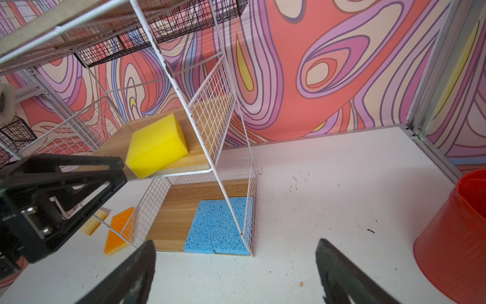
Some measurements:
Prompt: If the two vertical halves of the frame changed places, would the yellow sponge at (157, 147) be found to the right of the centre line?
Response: Yes.

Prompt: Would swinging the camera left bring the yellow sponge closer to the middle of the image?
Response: Yes.

